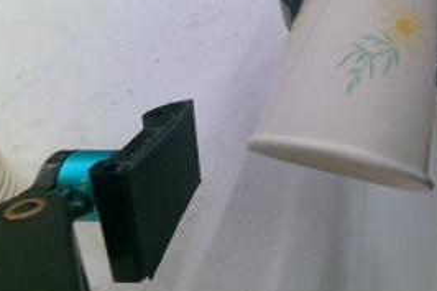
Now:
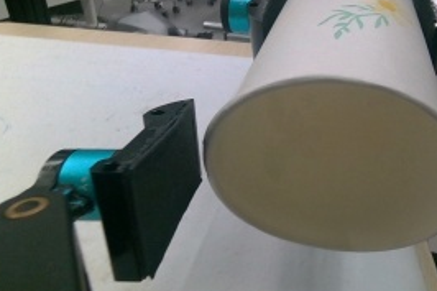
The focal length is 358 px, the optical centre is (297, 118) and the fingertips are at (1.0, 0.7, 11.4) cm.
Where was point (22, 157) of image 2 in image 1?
[93, 67]
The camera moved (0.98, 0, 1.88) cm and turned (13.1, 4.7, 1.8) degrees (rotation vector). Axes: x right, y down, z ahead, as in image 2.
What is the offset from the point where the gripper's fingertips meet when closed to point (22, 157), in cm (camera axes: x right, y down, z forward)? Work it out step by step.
In image 1: (93, 67)
Lens distortion: small
With the camera's turn undone = (93, 67) rotated by (-13.1, -4.7, -1.8) degrees = (53, 156)
Parallax in x = 53 - 22 = 31 px
Pixels from centre = 53 - 297 = -244 px
Depth = (focal length * move right - pixels from centre * move ahead) / parallax = (358 * 0.98 - (-244) * 1.88) / 31 = (350.84 - (-458.72)) / 31 = 809.56 / 31 = 26.1 cm
Right of the camera ≈ -20.3 cm
Down from the camera ≈ 2.9 cm
From the fingertips = (right, down, depth) - fingertips = (-20.3, 2.9, 26.1) - (1.0, 0.7, 11.4) = (-21.3, 2.2, 14.7) cm
Would closing now pinch that exact spot? no
